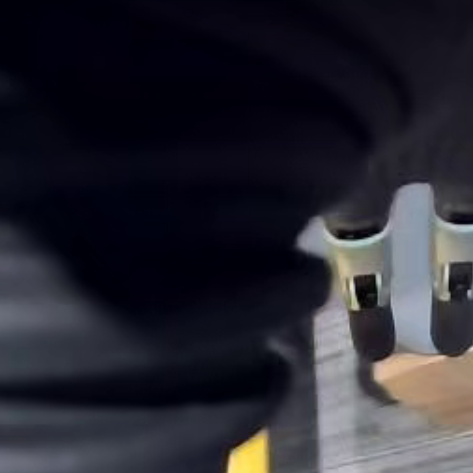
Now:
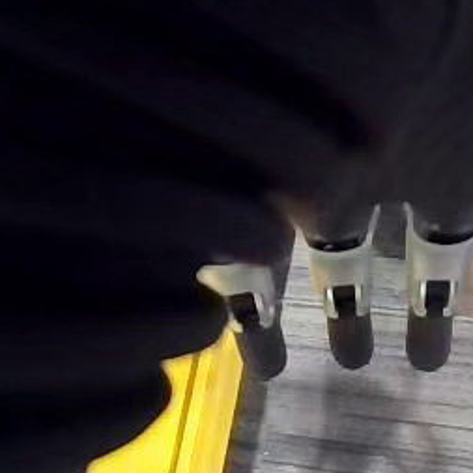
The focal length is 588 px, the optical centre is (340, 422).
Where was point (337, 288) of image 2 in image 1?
on the gripper
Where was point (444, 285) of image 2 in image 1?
on the gripper
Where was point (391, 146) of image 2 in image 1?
on the gripper
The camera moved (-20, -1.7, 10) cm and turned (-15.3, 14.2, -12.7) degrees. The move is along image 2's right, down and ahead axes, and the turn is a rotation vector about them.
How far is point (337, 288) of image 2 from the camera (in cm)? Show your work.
In image 1: it moves with the camera, so can't triangulate
Depth: about 17.5 cm
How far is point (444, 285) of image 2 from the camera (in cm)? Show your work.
In image 1: it moves with the camera, so can't triangulate
Depth: about 17.7 cm
